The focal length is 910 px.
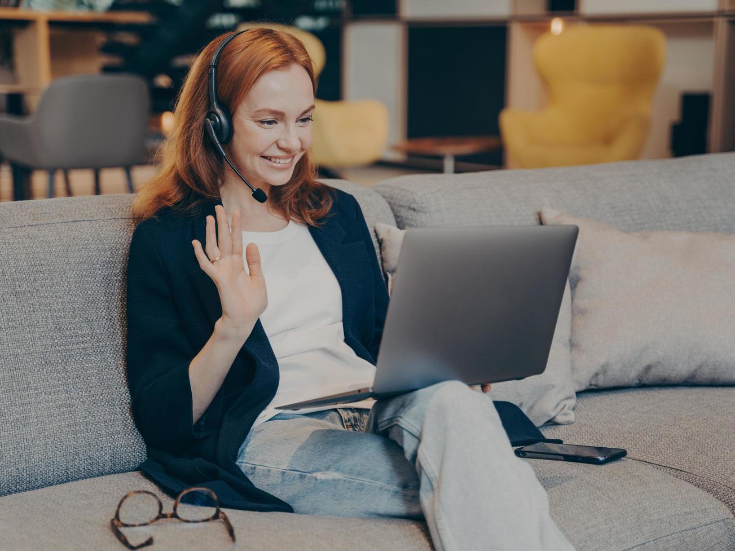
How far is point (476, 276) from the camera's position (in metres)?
1.30

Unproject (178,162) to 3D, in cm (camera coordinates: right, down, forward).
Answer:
(-34, -20, 163)

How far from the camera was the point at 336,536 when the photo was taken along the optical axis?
1.27 metres

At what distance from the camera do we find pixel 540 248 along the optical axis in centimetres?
137

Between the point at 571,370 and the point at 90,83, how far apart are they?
3.32 meters

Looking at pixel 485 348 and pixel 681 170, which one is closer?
pixel 485 348

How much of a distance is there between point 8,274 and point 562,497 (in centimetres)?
99

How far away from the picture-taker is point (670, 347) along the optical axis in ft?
6.30

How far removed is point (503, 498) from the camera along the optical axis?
3.98 ft

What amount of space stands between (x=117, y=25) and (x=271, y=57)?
5809 mm

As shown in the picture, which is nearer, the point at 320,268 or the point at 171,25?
the point at 320,268

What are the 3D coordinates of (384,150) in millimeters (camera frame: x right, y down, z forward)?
(138, -1018, 7425)

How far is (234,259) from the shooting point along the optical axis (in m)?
1.40

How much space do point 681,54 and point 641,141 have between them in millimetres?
905

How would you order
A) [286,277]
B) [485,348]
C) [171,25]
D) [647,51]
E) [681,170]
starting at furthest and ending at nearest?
[171,25]
[647,51]
[681,170]
[286,277]
[485,348]

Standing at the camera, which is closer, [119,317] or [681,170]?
[119,317]

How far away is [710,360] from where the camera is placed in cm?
194

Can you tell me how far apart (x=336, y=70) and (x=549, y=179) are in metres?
6.01

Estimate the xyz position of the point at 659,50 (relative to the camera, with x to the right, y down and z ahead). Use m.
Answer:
(1.48, -1.14, 4.61)

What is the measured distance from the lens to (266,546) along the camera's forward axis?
4.04ft

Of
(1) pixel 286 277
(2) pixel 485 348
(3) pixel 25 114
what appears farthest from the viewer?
(3) pixel 25 114

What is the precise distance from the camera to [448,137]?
712 cm

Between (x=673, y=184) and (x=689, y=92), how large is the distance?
302 cm
